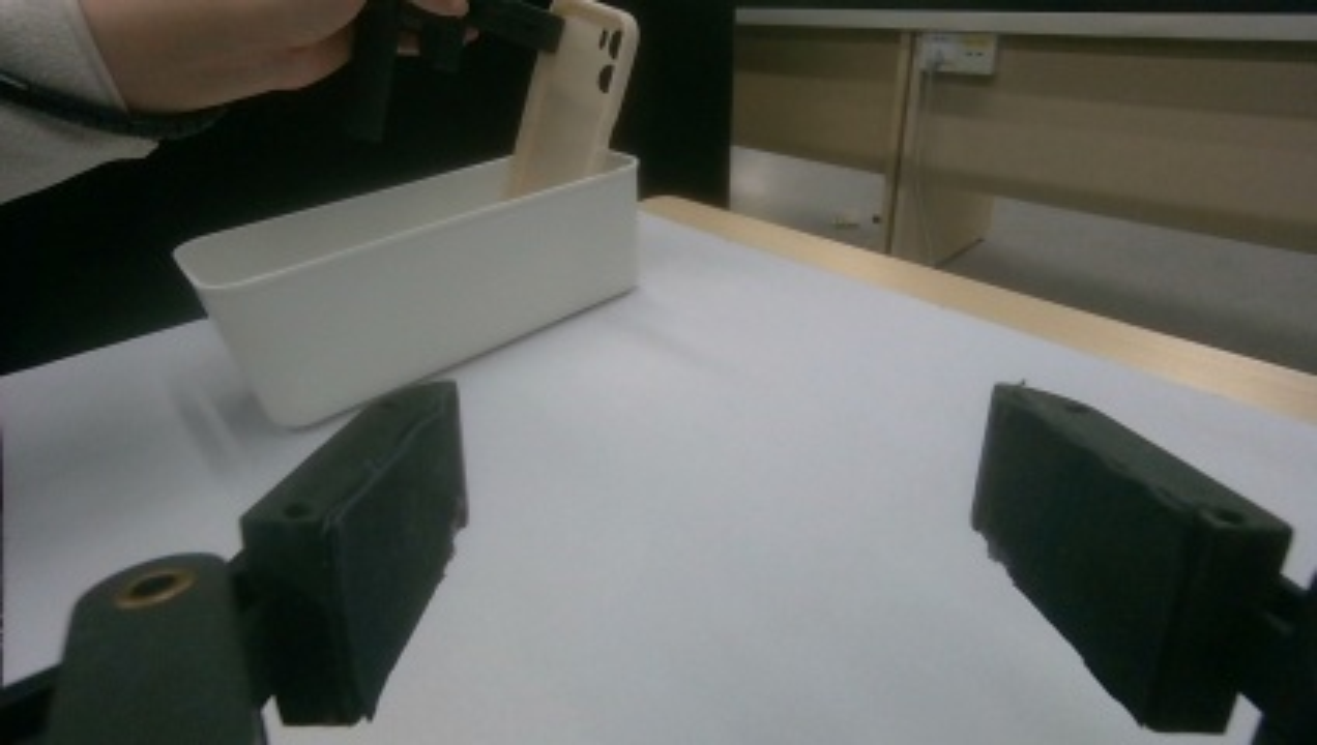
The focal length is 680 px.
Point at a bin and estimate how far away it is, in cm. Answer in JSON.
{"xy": [420, 271], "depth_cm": 38.0}
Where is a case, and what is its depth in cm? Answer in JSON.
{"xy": [573, 100], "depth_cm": 45.7}
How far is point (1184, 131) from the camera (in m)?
1.283
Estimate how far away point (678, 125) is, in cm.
135.3
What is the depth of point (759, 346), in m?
0.428
